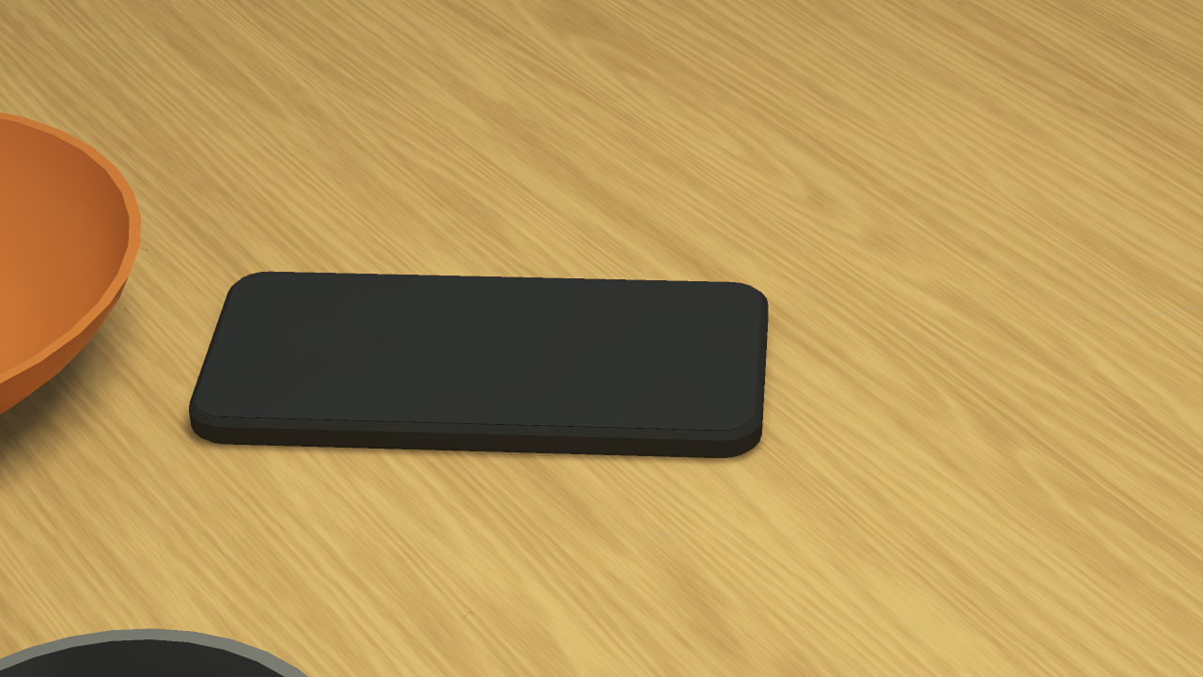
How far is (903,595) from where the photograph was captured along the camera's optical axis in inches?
24.51

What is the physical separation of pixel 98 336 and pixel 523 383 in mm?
120

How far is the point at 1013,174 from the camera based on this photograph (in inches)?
30.44

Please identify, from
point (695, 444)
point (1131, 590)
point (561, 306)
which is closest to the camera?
point (1131, 590)

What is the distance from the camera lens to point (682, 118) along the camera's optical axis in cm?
80.4

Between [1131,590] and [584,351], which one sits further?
[584,351]

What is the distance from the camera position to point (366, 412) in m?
0.673

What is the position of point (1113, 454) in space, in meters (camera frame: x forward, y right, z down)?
(0.664, 0.125, 0.028)

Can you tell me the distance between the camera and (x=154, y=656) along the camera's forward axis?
48.9 cm

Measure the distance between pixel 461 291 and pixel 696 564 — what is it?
0.120 meters

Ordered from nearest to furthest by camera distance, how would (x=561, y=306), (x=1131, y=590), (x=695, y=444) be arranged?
(x=1131, y=590)
(x=695, y=444)
(x=561, y=306)

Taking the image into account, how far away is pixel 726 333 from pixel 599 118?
0.130 m

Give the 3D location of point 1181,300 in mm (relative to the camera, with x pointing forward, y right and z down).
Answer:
(719, 154, -10)

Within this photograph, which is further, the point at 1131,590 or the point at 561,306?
the point at 561,306

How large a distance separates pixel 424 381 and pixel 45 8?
0.852 ft

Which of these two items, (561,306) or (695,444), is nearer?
(695,444)

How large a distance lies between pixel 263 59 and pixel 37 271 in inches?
5.54

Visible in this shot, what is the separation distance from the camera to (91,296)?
701mm

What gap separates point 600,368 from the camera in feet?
2.250

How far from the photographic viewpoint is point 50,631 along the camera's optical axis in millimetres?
620

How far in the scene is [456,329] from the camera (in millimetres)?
702

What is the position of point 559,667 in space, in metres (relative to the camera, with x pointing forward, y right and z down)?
(0.606, -0.009, 0.073)

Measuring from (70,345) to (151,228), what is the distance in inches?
4.27
